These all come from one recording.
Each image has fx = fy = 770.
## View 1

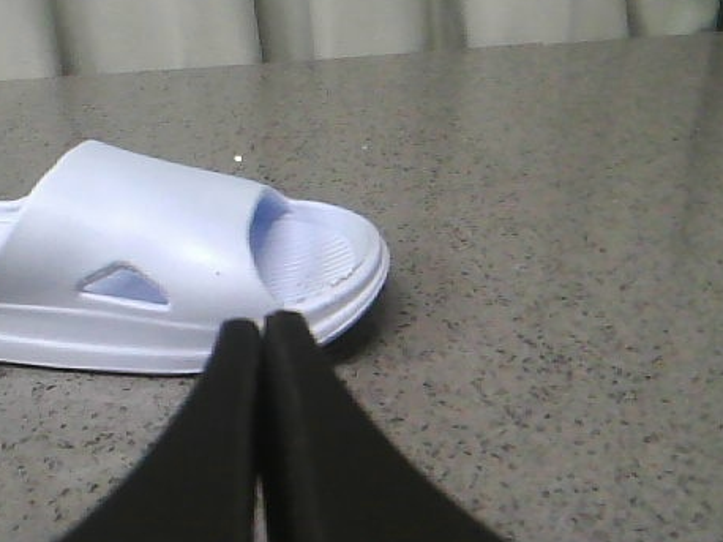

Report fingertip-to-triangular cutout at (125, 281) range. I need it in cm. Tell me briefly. 15.4 cm.
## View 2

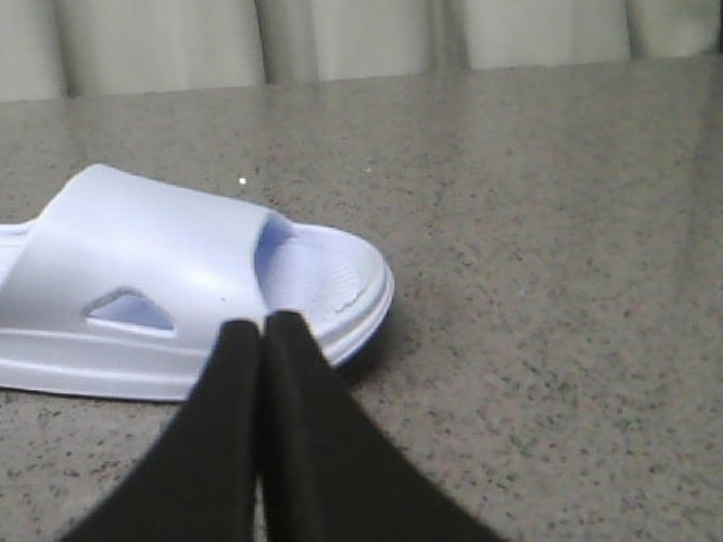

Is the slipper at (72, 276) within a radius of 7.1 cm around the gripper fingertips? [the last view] No
